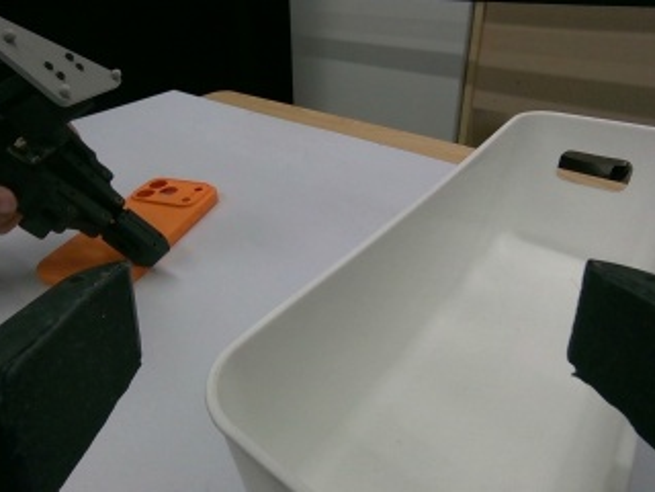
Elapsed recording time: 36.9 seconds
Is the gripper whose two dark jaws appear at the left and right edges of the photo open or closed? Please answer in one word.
Open
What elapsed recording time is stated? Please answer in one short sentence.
The stated elapsed recording time is 36.9 seconds.
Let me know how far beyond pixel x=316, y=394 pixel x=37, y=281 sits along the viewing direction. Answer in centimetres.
13.4
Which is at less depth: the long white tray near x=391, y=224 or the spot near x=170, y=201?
long white tray
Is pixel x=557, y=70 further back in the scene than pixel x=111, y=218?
yep
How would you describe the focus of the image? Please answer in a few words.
Slightly soft, but generally clear.
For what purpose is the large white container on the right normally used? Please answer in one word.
Storage
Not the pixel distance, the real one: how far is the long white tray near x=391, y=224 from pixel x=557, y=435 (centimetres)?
12.4
